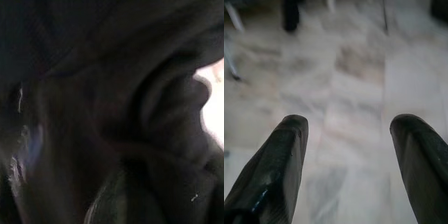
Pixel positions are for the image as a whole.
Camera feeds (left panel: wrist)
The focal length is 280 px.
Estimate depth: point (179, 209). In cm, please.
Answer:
5.7
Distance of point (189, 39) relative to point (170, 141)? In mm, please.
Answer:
24
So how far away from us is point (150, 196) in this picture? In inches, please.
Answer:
2.4
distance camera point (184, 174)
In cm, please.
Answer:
6.0
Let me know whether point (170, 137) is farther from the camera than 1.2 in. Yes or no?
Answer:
yes
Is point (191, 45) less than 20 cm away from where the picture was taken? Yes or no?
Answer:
yes
